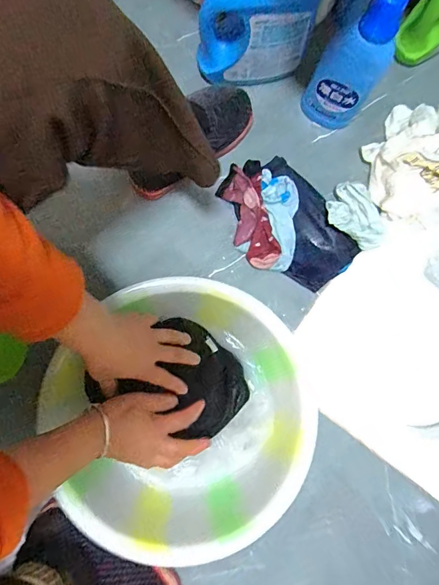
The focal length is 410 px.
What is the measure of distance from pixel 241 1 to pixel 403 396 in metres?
0.679

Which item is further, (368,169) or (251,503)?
(368,169)

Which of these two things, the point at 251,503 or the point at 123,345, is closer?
the point at 123,345

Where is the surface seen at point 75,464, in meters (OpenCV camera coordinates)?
(-0.150, 0.179, 0.427)

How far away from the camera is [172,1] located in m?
0.694

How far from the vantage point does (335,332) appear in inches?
28.90

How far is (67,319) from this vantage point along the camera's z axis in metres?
0.353

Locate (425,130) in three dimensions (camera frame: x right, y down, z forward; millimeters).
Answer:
(336, -264, 662)

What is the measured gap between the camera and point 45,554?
1.782 feet

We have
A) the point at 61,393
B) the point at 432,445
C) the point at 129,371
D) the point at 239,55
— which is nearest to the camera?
the point at 129,371

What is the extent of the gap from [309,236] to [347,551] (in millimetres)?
501

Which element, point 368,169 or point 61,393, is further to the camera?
point 368,169

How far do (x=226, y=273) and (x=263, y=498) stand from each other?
0.337 meters

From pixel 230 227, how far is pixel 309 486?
1.429ft

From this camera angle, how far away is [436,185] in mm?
651

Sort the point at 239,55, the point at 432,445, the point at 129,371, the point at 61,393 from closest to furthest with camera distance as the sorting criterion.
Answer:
the point at 129,371 < the point at 61,393 < the point at 239,55 < the point at 432,445

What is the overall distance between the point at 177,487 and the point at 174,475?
0.060 feet

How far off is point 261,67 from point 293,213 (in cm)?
24.0

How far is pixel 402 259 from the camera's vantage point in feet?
2.768

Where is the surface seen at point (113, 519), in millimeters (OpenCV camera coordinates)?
(-143, 306, 556)

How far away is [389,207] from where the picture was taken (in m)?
0.680

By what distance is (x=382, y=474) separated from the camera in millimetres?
652

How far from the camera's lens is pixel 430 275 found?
0.850m
